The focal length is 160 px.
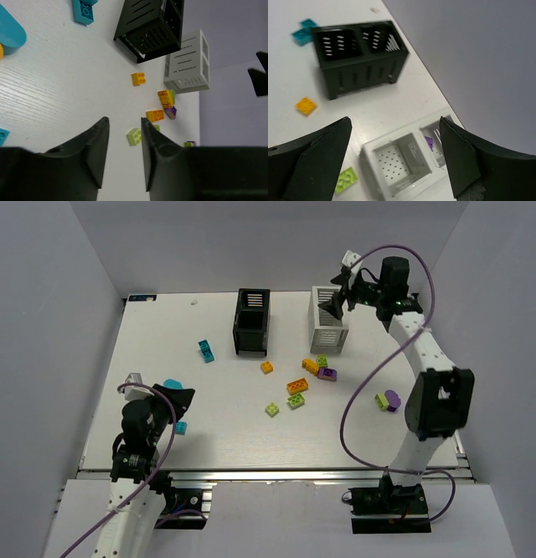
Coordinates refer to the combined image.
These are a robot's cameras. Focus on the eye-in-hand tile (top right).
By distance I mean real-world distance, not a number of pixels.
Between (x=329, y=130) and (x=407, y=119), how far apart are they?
34.3 cm

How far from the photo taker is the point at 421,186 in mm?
259

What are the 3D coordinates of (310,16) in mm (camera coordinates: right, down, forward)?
(-283, -264, 497)

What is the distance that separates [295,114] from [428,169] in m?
0.319

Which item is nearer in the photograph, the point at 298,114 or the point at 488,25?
the point at 488,25

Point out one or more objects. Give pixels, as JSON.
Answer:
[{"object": "purple lego", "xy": [429, 142]}]

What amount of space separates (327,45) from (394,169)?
315 millimetres

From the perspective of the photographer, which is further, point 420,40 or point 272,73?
point 420,40

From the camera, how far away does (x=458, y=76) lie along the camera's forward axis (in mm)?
436

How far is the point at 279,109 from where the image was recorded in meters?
0.368

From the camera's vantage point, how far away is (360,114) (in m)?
0.415

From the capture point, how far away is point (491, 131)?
406 mm

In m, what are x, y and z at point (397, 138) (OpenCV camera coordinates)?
(-0.008, 0.061, 0.280)

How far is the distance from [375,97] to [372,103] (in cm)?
1.9

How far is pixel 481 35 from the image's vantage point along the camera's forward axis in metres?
0.342

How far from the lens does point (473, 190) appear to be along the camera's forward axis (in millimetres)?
81

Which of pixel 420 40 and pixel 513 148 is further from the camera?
pixel 420 40

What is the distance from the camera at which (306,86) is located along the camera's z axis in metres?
0.406
